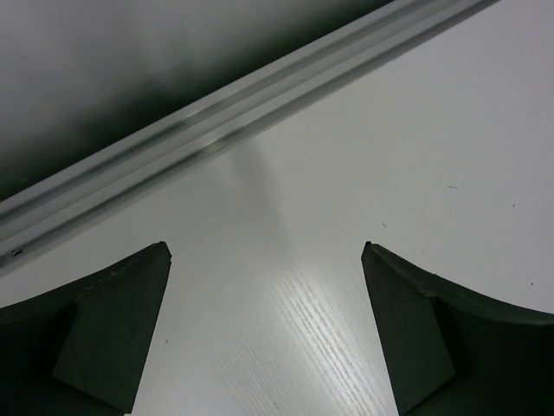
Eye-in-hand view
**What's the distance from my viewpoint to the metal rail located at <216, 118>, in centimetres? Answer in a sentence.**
The metal rail located at <216, 118> sits about 30.9 centimeters away.

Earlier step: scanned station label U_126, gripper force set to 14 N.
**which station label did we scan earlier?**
The station label scanned earlier was U_126.

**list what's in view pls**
Two dark gripper fingers, a pale flat surface, a grey metal-looking rail and a grey panel beyond it.

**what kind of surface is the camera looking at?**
A plain, pale, slightly shiny flat surface with a few small specks on it.

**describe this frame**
Two dark gripper fingers are open over an empty pale surface, with a grey rail running diagonally across the upper part and a shadowy grey panel behind it.

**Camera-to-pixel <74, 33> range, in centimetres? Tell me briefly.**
Maybe 23.0 centimeters.

